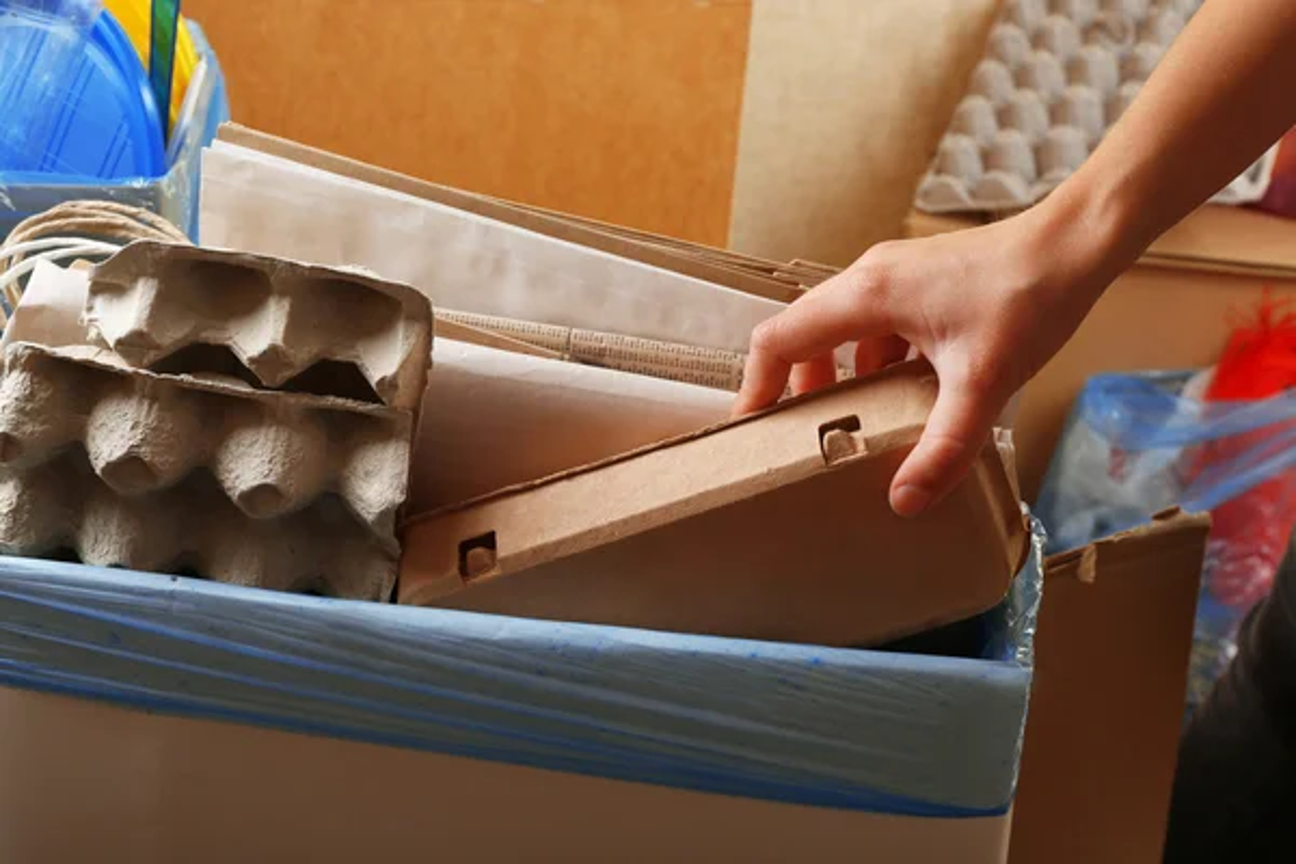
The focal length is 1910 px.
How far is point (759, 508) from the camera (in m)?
0.65
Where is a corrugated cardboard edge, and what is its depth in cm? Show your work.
Location: (508, 214)
Edge pixels: (219, 132), (793, 297)
Size in pixels = sqrt((793 - 219)**2 + (297 - 132)**2) = 597 px
Actual size ~ 25.2 cm
Depth = focal length * actual size / size in pixels = 1910 * 25.2 / 597 = 80.6 cm
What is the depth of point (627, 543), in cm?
66.0
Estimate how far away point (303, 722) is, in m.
0.66
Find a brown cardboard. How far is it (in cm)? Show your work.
Location: (729, 541)
Edge pixels: (405, 558), (1018, 506)
Size in pixels = sqrt((1018 - 405)**2 + (558 - 506)**2) = 615 px
Actual size ~ 21.5 cm
Depth = focal length * actual size / size in pixels = 1910 * 21.5 / 615 = 66.8 cm
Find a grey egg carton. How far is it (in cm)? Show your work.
Location: (262, 320)
Edge pixels: (89, 290), (430, 351)
Size in pixels = sqrt((430 - 89)**2 + (351 - 290)**2) = 346 px
Actual size ~ 12.0 cm
Depth = focal length * actual size / size in pixels = 1910 * 12.0 / 346 = 66.2 cm
